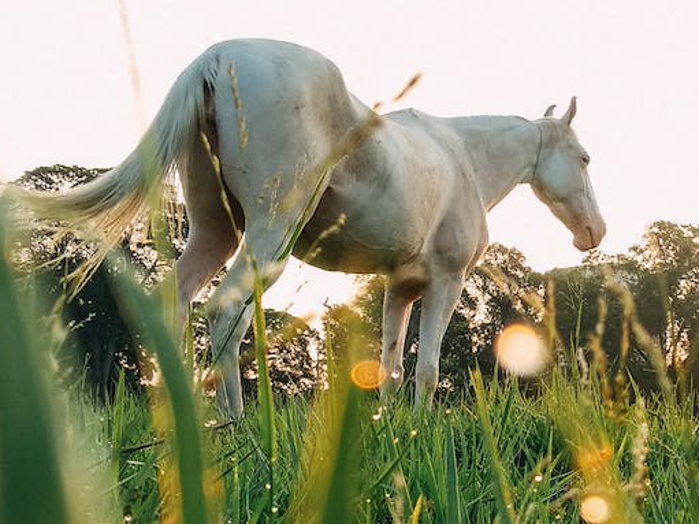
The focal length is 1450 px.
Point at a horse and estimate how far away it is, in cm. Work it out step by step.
Position in the image: (327, 192)
Edges: (23, 196), (598, 208)
Size in pixels = sqrt((598 - 23)^2 + (208 - 196)^2) = 575 px
Real size: about 183.2 cm
Depth = focal length * real size / size in pixels = 1450 * 183.2 / 575 = 462.0 cm
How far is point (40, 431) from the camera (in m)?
1.17
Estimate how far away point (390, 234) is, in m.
5.03
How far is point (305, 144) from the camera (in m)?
4.37
